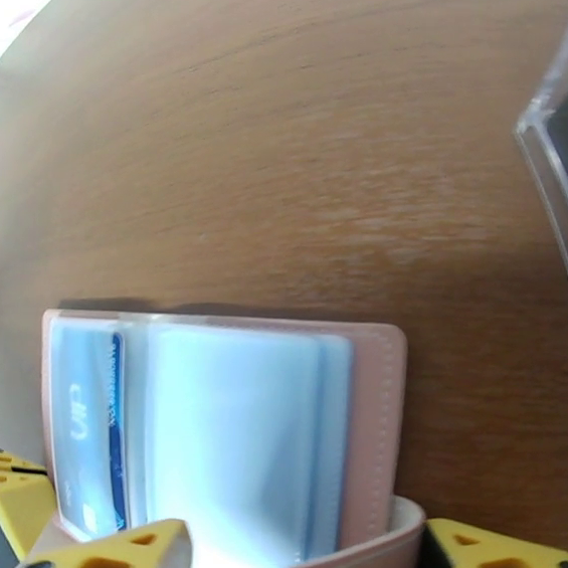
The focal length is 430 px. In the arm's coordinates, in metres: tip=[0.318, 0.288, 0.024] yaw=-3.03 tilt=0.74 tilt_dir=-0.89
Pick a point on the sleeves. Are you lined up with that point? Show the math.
Sleeves: at (235, 428)
Where the gripper would land if lowered vertically: (343, 518)
Error right in the picture ≈ -0.030 m
Error up in the picture ≈ 0.022 m
Picture right, in the arm's axes = (cos(yaw), sin(yaw)) = (cos(-3.03), sin(-3.03)) = (-0.994, -0.111)
Picture up, in the arm's axes = (-sin(yaw), cos(yaw)) = (0.111, -0.994)
Move = error right × picture right + error up × picture up = -0.030 × (-0.994, -0.111) + 0.022 × (0.111, -0.994) = (0.032, -0.019) m
Target = tip + move = (0.318, 0.288) + (0.032, -0.019) = (0.350, 0.269) m
Distance to move = √(0.032² + (-0.019)²) = 0.037 m
Lined up (within 0.02 m)? 0.037 ≥ 0.02, so no
